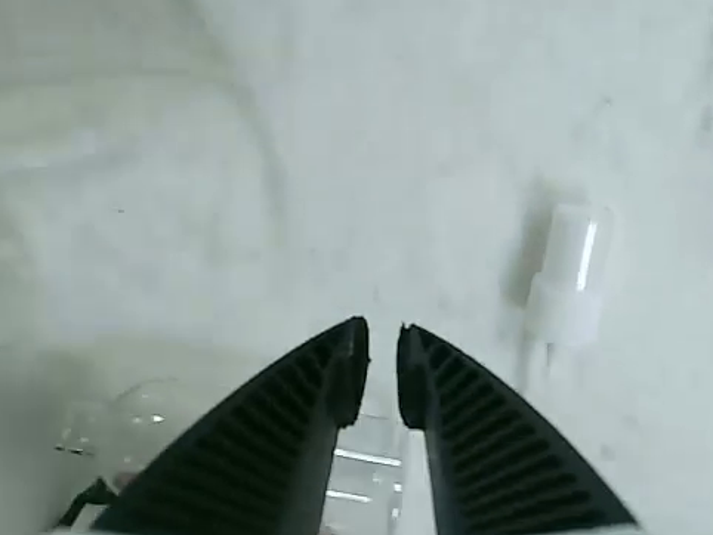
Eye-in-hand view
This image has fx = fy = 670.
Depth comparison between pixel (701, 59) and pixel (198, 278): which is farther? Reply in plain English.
Pixel (198, 278) is the farther one.

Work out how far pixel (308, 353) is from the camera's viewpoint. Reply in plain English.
It's about 12.4 centimetres away.

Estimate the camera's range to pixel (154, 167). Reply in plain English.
About 21.5 centimetres.

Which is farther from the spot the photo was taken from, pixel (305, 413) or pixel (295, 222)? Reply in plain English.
It's pixel (295, 222).

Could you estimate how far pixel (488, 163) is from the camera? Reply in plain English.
21.0 centimetres, roughly.

